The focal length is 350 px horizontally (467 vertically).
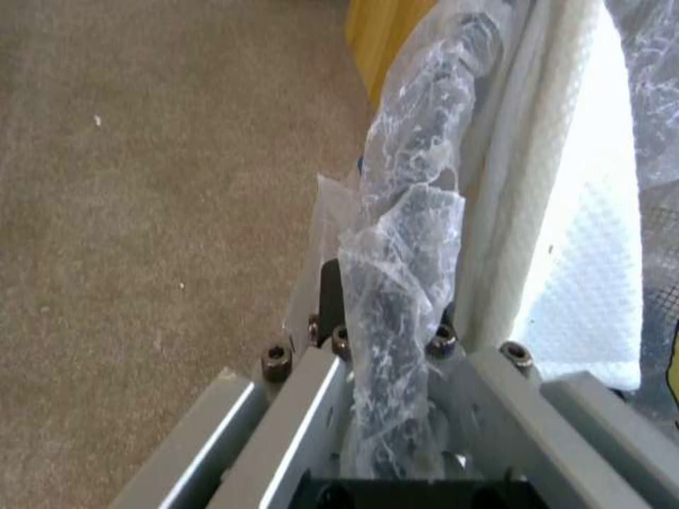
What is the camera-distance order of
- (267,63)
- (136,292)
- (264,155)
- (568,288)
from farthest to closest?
(267,63) → (264,155) → (136,292) → (568,288)

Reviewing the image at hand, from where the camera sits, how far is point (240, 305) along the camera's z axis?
419 mm

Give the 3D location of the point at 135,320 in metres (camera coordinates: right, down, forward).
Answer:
(-0.222, 0.053, 0.377)

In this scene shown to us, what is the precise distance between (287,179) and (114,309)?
0.263 meters

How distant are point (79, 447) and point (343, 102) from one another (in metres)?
0.549

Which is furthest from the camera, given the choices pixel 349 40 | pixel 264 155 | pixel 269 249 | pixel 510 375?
pixel 349 40

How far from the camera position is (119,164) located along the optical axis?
461 millimetres

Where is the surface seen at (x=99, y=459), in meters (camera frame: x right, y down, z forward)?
(-0.220, 0.140, 0.315)

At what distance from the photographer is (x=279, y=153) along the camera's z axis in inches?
21.68

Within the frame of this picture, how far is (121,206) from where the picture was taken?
0.434 m

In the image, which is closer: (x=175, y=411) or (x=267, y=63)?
(x=175, y=411)

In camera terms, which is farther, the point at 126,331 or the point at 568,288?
the point at 126,331

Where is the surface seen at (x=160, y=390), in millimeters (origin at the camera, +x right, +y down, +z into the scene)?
(-183, 103, 354)

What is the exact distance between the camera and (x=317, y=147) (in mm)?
582

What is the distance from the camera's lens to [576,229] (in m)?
0.127

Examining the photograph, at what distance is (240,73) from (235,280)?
324 mm

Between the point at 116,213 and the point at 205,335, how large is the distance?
0.554 ft

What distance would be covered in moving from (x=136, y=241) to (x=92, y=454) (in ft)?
0.604

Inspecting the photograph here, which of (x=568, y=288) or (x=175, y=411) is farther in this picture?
(x=175, y=411)

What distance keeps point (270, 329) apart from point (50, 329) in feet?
0.732

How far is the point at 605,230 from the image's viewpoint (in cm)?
12.6

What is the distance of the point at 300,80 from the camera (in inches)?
25.66

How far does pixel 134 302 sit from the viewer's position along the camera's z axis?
38.6 cm
